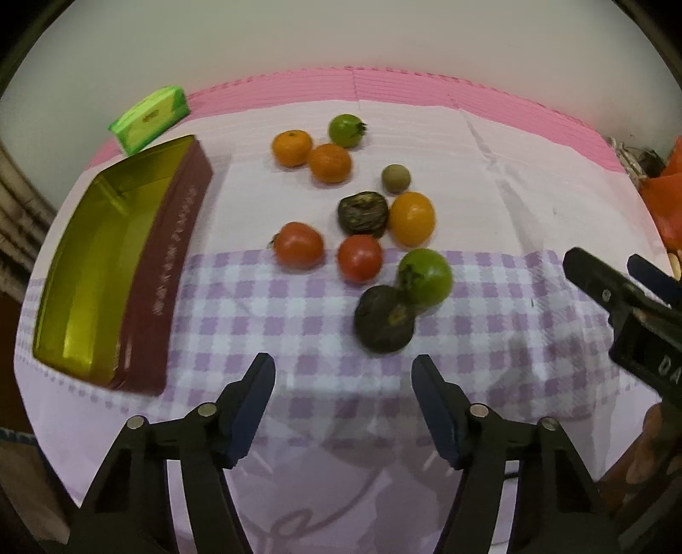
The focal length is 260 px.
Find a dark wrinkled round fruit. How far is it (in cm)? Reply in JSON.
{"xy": [384, 318], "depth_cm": 14.3}
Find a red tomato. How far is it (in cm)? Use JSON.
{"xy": [361, 255], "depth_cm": 16.1}
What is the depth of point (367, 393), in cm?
14.8
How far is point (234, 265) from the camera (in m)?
0.187
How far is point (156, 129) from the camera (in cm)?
28.7
